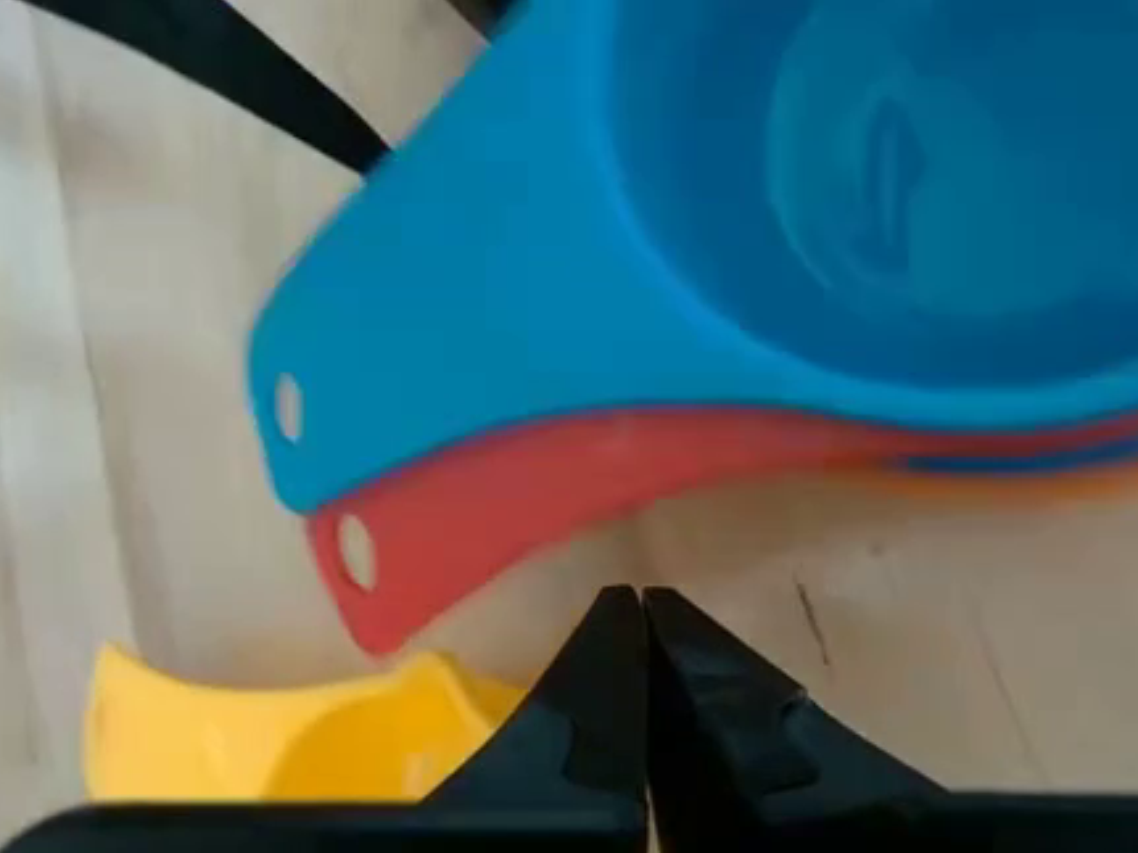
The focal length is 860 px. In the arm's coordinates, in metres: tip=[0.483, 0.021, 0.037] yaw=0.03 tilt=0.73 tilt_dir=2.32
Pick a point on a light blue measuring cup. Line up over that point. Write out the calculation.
Light blue measuring cup: at (936, 212)
Where the gripper would land: (741, 617)
Gap right in the image: about 0.035 m
Gap up in the image: about 0.059 m
Image right, in the arm's axes = (cos(yaw), sin(yaw)) = (cos(0.03), sin(0.03)) = (1.000, 0.030)
Image up, in the arm's axes = (-sin(yaw), cos(yaw)) = (-0.030, 1.000)
Move = gap right * image right + gap up * image up = 0.035 * (1.000, 0.030) + 0.059 * (-0.030, 1.000) = (0.033, 0.060) m
New position = tip + move = (0.483, 0.021) + (0.033, 0.060) = (0.516, 0.081) m
Distance to move = sqrt(0.033^2 + 0.060^2) = 0.068 m
Already lined up (within 0.02 m)? 0.068 >= 0.02, so no
